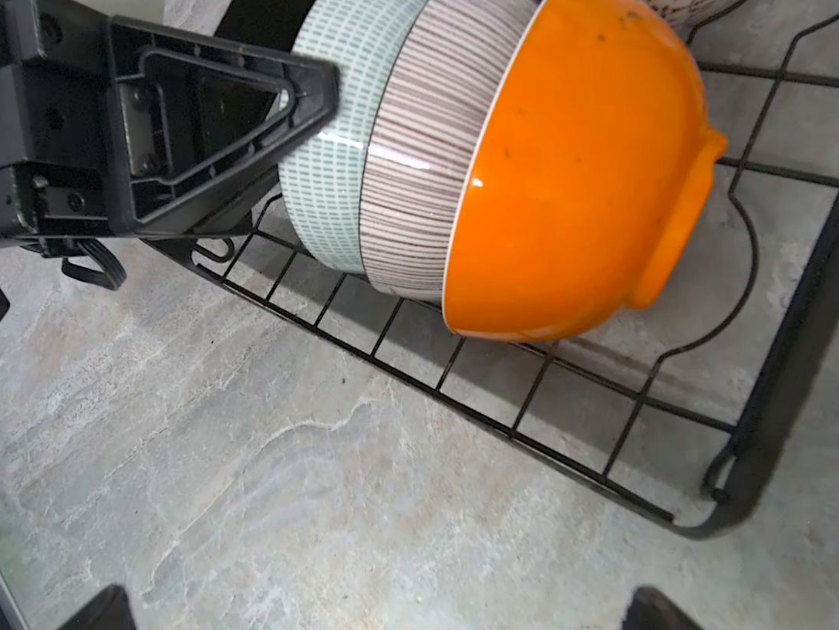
Question: How wide is the orange bowl at <599, 145>, so I know how far to open the claw, in centimeters? Use a full sentence.
Answer: The orange bowl at <599, 145> is roughly 6.6 centimeters across.

Question: How much distance separates the camera from the orange bowl at <599, 145>, in centimeters? Use a full sentence.
Answer: The orange bowl at <599, 145> is at a depth of 14.4 centimeters.

